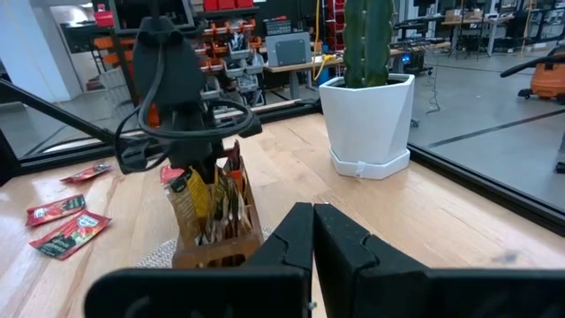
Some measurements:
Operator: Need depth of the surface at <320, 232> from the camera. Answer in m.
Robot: 0.085 meters.
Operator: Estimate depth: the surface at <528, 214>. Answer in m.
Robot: 0.331 meters.
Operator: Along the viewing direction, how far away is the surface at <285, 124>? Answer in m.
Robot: 0.728 meters.
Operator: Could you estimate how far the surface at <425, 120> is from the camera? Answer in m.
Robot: 3.105 meters.
